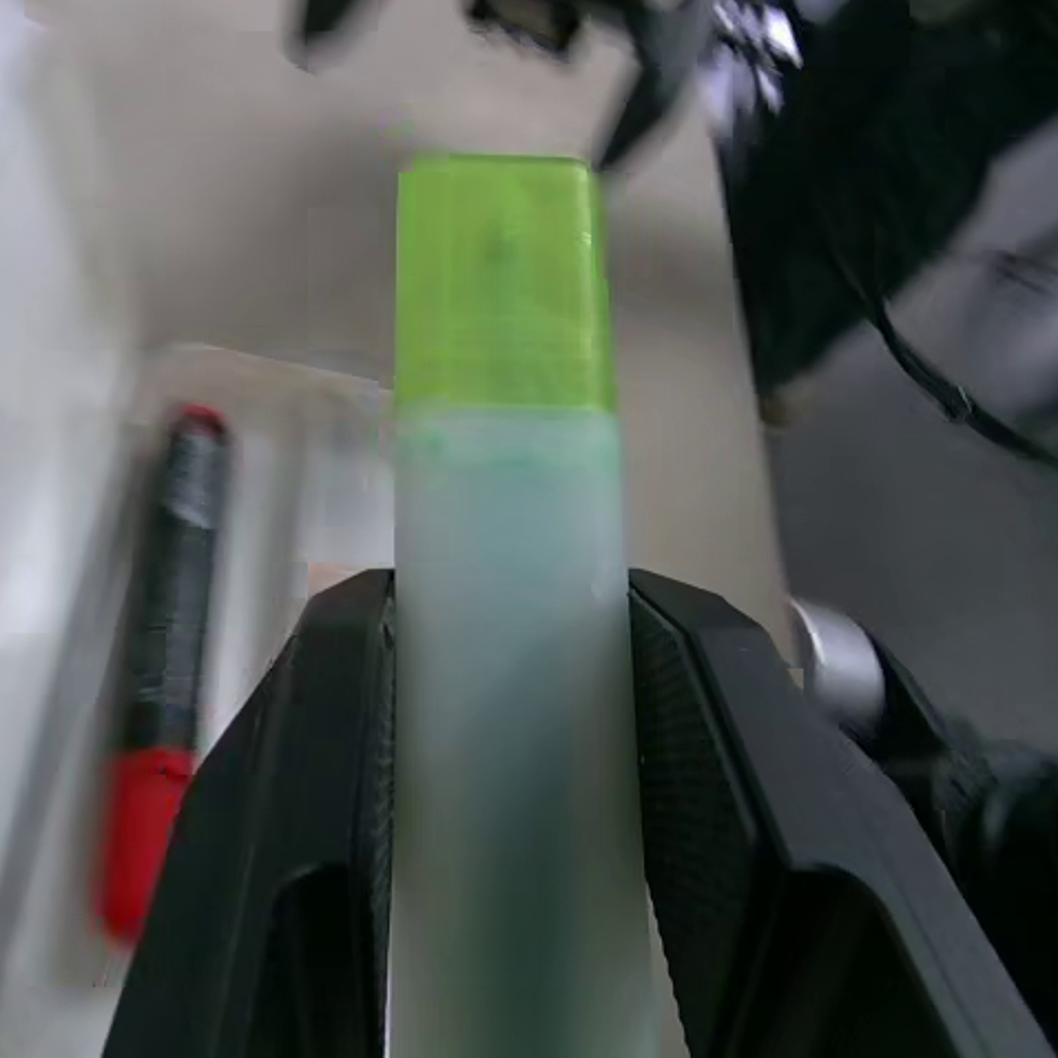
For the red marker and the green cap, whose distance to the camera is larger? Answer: The red marker
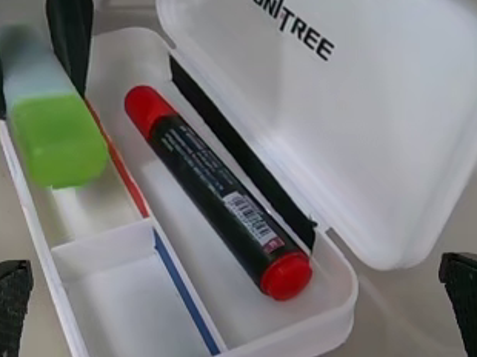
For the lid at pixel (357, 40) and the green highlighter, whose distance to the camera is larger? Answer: The green highlighter
